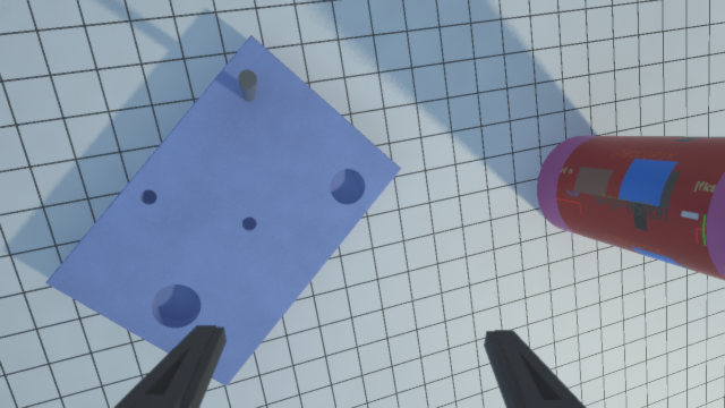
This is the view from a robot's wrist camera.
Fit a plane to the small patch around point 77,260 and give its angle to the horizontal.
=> 0°.
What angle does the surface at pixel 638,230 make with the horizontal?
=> 90°.
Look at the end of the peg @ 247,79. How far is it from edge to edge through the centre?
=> 0.005 meters.
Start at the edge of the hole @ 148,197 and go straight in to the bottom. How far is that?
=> 0.005 meters.
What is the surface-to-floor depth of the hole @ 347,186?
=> 0.006 meters.
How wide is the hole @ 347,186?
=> 0.015 meters.
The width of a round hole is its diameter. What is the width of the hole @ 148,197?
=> 0.006 meters.
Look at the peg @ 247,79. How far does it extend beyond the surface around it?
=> 0.053 meters.
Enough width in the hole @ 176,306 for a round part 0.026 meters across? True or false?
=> False.
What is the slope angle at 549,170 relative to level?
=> 90°.
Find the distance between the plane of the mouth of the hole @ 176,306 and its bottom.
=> 0.009 meters.
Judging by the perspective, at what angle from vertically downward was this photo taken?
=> 17°.
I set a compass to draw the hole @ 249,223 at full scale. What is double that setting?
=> 0.006 meters.
